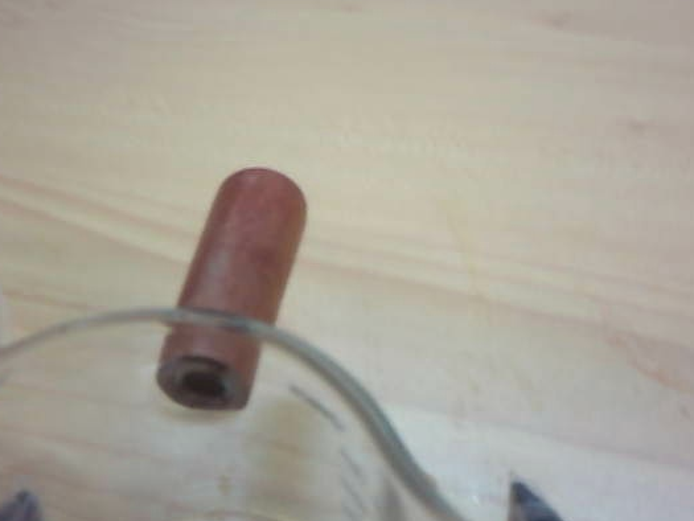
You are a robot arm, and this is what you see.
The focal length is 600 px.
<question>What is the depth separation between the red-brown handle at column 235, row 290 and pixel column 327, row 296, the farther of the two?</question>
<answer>6.5 cm</answer>
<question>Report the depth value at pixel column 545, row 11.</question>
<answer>27.2 cm</answer>
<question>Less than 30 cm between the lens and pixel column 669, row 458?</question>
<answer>yes</answer>
